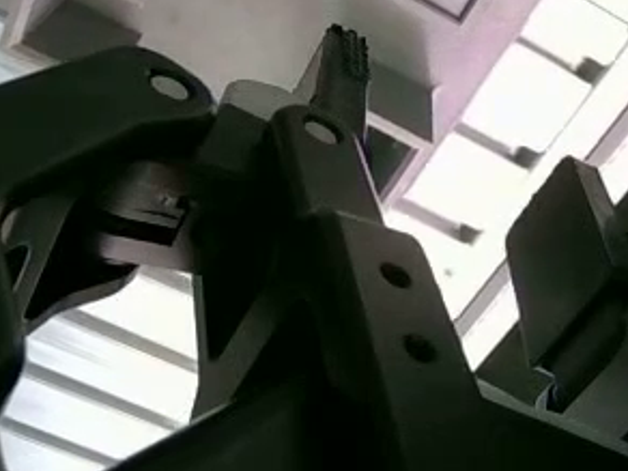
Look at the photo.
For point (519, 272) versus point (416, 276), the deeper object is point (519, 272).
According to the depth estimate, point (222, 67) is 11.5 inches from the camera.
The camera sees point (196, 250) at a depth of 4.7 inches.
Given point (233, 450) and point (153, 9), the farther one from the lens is point (153, 9).
